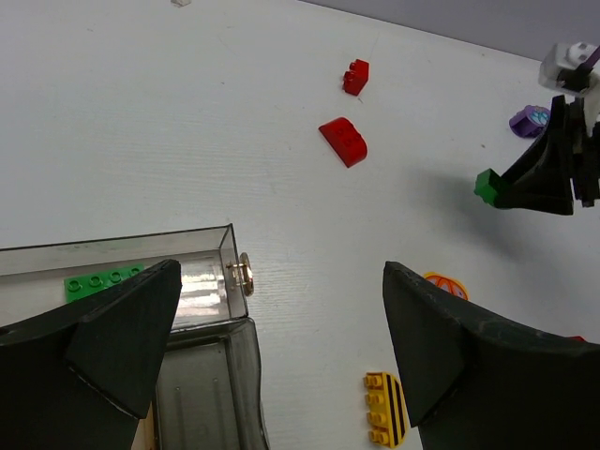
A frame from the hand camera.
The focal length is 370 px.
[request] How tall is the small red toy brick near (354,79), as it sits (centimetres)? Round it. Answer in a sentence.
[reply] In this pose, the height of the small red toy brick near (354,79) is 3 centimeters.
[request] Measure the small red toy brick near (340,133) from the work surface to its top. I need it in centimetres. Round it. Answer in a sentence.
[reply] In this pose, the height of the small red toy brick near (340,133) is 2 centimeters.
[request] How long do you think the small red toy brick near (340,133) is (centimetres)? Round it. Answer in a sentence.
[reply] The overall length of the small red toy brick near (340,133) works out to 6 centimeters.
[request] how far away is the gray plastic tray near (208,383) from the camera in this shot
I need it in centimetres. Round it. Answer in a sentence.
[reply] The camera's distance to the gray plastic tray near (208,383) comes out to 32 centimeters.
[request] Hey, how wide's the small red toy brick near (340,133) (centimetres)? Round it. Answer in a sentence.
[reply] Measured across, the small red toy brick near (340,133) comes to 4 centimeters.
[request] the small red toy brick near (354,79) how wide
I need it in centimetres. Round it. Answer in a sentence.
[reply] The small red toy brick near (354,79) has a width of 3 centimeters.
